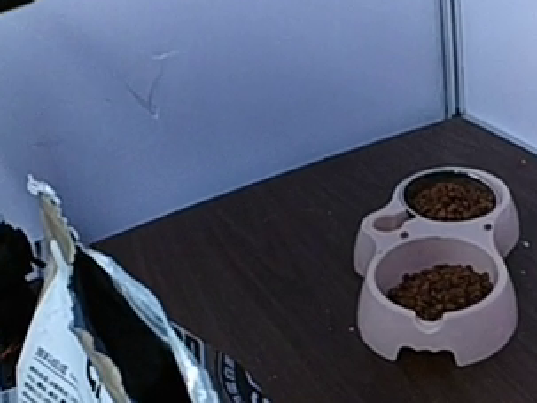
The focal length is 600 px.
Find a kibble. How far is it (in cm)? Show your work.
Location: (443, 201)
Opposite edges: (410, 204), (495, 197)
Span in pixels = sqrt((495 - 410)**2 + (204 - 197)**2) = 85 px
Physical span ~ 10.1 cm
Distance from the camera = focal length * physical span / span in pixels = 600 * 10.1 / 85 = 71.3 cm
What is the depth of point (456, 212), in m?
0.67
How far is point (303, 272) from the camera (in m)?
0.69
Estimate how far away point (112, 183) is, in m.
0.82
